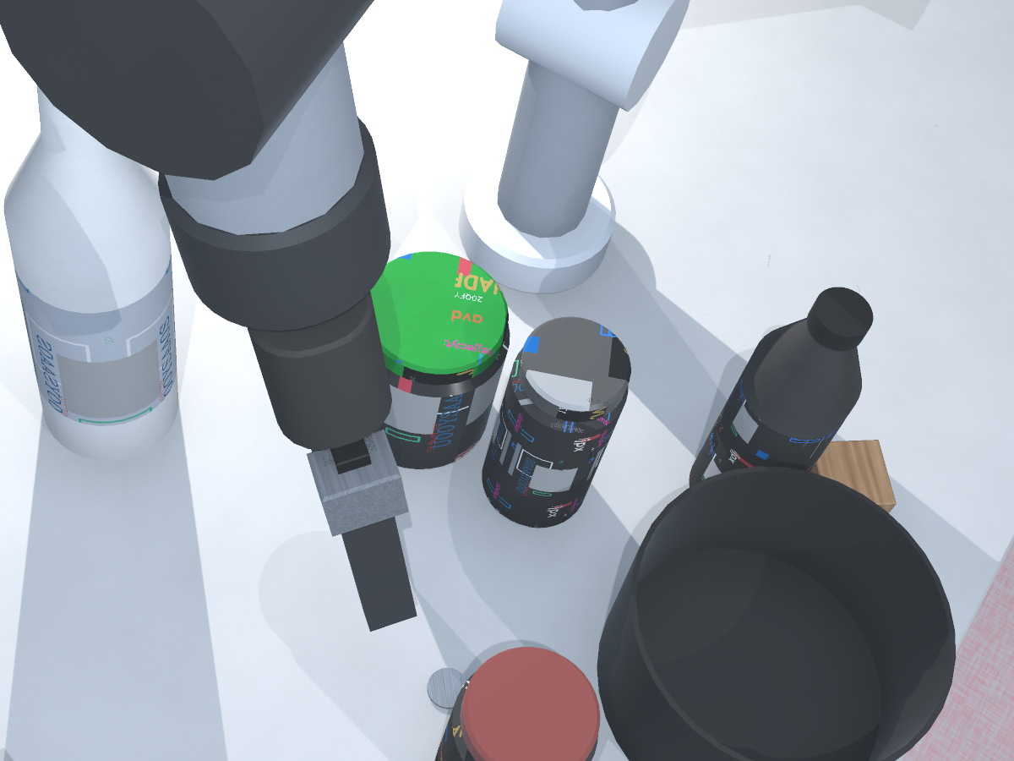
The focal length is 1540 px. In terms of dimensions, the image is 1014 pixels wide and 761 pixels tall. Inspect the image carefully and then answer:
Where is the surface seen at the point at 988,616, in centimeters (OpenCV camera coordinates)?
(54.8, 26.9, 175.6)

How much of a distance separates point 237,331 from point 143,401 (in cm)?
11.1

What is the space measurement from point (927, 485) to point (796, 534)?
12.2 centimetres

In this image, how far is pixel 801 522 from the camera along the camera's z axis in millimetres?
861

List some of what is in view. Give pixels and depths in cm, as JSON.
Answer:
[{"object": "jar", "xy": [439, 354], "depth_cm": 81.4}, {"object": "bottle", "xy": [792, 391], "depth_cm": 79.2}]

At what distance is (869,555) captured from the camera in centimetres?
84.7

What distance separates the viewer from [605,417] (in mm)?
795

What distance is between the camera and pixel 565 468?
0.824 m

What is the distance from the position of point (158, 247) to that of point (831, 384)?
0.343m

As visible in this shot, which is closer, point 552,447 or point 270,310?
point 270,310

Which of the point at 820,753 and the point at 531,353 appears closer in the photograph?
the point at 531,353

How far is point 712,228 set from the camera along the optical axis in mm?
1027

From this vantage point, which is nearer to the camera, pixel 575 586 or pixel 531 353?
pixel 531 353

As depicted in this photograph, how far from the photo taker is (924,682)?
807mm

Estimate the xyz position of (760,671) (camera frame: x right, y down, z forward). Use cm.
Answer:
(14.2, 16.3, 86.0)

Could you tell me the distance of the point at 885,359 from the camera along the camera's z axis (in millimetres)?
993

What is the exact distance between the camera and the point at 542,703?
2.377 ft

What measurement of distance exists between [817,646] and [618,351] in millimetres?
218
